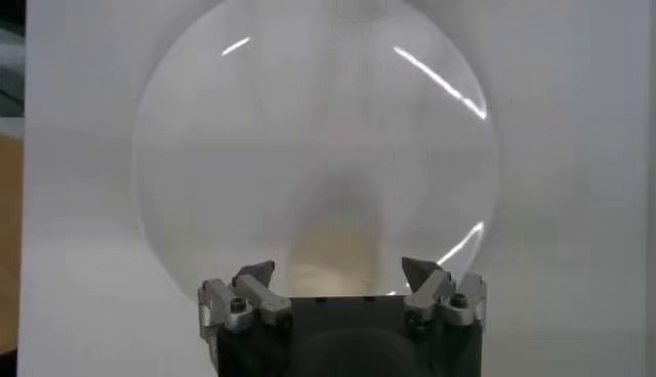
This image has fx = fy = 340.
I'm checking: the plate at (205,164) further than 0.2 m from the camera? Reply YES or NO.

YES.

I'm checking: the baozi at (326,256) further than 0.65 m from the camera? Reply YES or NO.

NO.

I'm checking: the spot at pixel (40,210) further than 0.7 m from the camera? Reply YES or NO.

NO.

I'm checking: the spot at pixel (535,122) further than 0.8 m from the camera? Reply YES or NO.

NO.

